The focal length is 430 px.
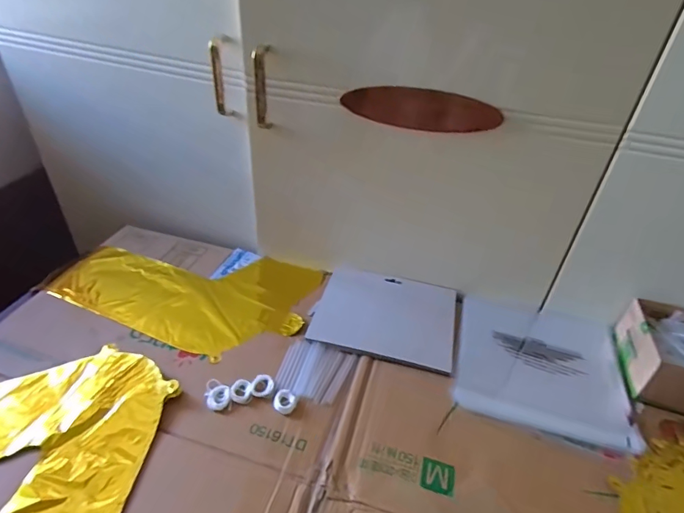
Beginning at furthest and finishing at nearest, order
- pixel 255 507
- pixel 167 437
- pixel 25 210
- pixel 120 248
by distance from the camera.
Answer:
pixel 25 210 → pixel 120 248 → pixel 167 437 → pixel 255 507

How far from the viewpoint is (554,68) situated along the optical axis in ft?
2.277

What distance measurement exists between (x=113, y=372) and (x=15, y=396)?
0.102 metres

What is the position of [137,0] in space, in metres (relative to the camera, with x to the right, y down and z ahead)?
(-0.527, -0.657, 1.110)

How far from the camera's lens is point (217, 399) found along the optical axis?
1.616ft

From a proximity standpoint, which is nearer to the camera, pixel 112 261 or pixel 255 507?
pixel 255 507

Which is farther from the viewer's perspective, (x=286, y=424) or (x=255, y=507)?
(x=286, y=424)

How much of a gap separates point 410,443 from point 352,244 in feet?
1.109

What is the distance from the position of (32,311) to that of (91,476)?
0.288 meters

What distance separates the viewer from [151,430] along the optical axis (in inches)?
18.17

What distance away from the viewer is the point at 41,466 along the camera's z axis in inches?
16.66

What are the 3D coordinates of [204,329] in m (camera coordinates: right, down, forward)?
(-0.187, 0.099, 0.586)

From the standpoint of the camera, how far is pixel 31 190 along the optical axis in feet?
3.249

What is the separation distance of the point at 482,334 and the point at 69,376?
0.526 m

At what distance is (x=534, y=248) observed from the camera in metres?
0.673

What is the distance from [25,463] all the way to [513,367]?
562 millimetres

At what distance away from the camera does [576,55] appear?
671 millimetres

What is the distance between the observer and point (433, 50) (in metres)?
1.168

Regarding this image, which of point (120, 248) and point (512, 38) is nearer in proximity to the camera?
point (120, 248)

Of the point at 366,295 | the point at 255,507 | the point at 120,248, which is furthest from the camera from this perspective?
the point at 120,248

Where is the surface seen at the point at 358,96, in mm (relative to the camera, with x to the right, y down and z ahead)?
(20, -202, 544)

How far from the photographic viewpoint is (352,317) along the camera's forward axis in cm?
62.4

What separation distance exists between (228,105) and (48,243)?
0.792 meters
